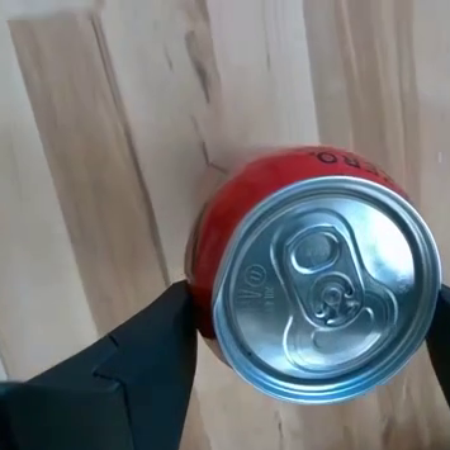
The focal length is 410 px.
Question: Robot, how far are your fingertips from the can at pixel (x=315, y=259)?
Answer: around 2.5 centimetres

